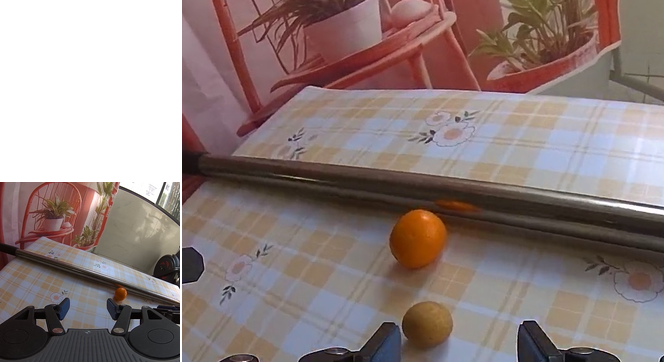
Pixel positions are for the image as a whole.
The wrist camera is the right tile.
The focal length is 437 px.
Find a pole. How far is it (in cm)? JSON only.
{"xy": [595, 209], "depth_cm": 25.4}
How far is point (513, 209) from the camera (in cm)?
28.2
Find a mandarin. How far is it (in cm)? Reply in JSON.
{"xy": [417, 239], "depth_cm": 27.8}
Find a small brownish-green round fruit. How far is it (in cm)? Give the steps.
Location: (427, 324)
Opposite edges: (417, 302), (437, 345)
Size in pixels = √((437 - 417)² + (345 - 302)²) = 47 px
Physical size ≈ 2.7 cm
Depth = focal length · physical size / size in pixels = 437 · 2.7 / 47 = 25.1 cm
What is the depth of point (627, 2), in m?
1.053
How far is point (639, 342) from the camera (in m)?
0.215
